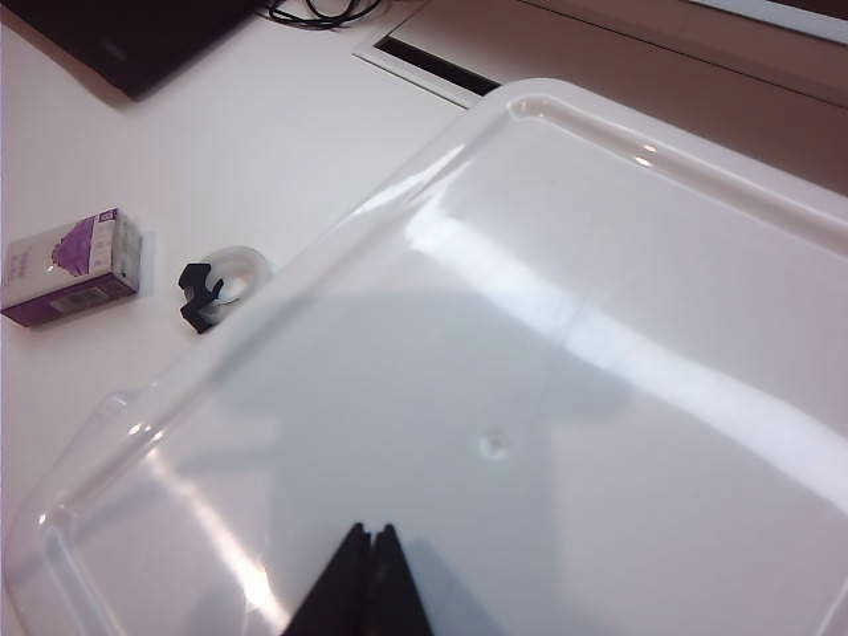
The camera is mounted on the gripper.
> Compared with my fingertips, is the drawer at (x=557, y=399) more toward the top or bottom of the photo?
top
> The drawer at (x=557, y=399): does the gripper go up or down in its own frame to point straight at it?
down
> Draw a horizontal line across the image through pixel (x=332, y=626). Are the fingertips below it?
no
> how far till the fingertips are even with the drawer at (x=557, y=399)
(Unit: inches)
5.9 inches
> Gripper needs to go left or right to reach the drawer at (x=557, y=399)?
right
